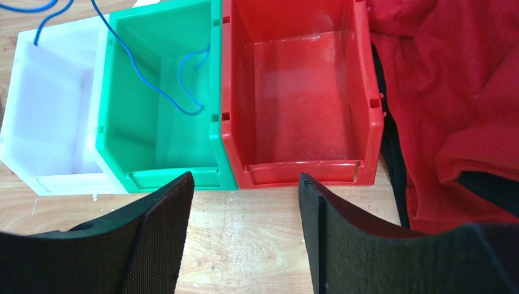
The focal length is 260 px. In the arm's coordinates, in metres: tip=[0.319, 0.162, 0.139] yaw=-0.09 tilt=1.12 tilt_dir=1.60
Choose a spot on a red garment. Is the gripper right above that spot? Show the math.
Red garment: pixel (445, 41)
Where the gripper would land: (281, 193)
Offset right in the image ≈ 0.150 m
Offset up in the image ≈ 0.122 m
Image right, in the arm's axes = (cos(yaw), sin(yaw)) = (cos(-0.09), sin(-0.09)) = (0.996, -0.090)
Image up, in the arm's axes = (-sin(yaw), cos(yaw)) = (0.090, 0.996)
Move = offset right × image right + offset up × image up = 0.150 × (0.996, -0.090) + 0.122 × (0.090, 0.996) = (0.160, 0.108) m
Goal = tip + move = (0.319, 0.162) + (0.160, 0.108) = (0.479, 0.270) m
Distance to move = √(0.160² + 0.108²) = 0.193 m
Lined up (within 0.02 m)? 0.193 ≥ 0.02, so no
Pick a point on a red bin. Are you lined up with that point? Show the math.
Red bin: pixel (303, 122)
Where the gripper would land: (281, 193)
Offset right in the image ≈ 0.026 m
Offset up in the image ≈ 0.072 m
Image right, in the arm's axes = (cos(yaw), sin(yaw)) = (cos(-0.09), sin(-0.09)) = (0.996, -0.090)
Image up, in the arm's axes = (-sin(yaw), cos(yaw)) = (0.090, 0.996)
Move = offset right × image right + offset up × image up = 0.026 × (0.996, -0.090) + 0.072 × (0.090, 0.996) = (0.032, 0.069) m
Goal = tip + move = (0.319, 0.162) + (0.032, 0.069) = (0.351, 0.231) m
Distance to move = √(0.032² + 0.069²) = 0.076 m
Lined up (within 0.02 m)? 0.076 ≥ 0.02, so no
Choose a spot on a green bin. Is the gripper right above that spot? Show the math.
Green bin: pixel (157, 143)
Where the gripper would land: (281, 193)
Offset right in the image ≈ -0.145 m
Offset up in the image ≈ 0.057 m
Image right, in the arm's axes = (cos(yaw), sin(yaw)) = (cos(-0.09), sin(-0.09)) = (0.996, -0.090)
Image up, in the arm's axes = (-sin(yaw), cos(yaw)) = (0.090, 0.996)
Move = offset right × image right + offset up × image up = -0.145 × (0.996, -0.090) + 0.057 × (0.090, 0.996) = (-0.139, 0.070) m
Goal = tip + move = (0.319, 0.162) + (-0.139, 0.070) = (0.180, 0.232) m
Distance to move = √((-0.139)² + 0.070²) = 0.156 m
Lined up (within 0.02 m)? 0.156 ≥ 0.02, so no
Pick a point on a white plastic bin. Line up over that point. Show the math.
White plastic bin: pixel (49, 153)
Where the gripper would land: (281, 193)
Offset right in the image ≈ -0.269 m
Offset up in the image ≈ 0.045 m
Image right, in the arm's axes = (cos(yaw), sin(yaw)) = (cos(-0.09), sin(-0.09)) = (0.996, -0.090)
Image up, in the arm's axes = (-sin(yaw), cos(yaw)) = (0.090, 0.996)
Move = offset right × image right + offset up × image up = -0.269 × (0.996, -0.090) + 0.045 × (0.090, 0.996) = (-0.264, 0.069) m
Goal = tip + move = (0.319, 0.162) + (-0.264, 0.069) = (0.055, 0.231) m
Distance to move = √((-0.264)² + 0.069²) = 0.273 m
Lined up before the move (within 0.02 m)? 0.273 ≥ 0.02, so no
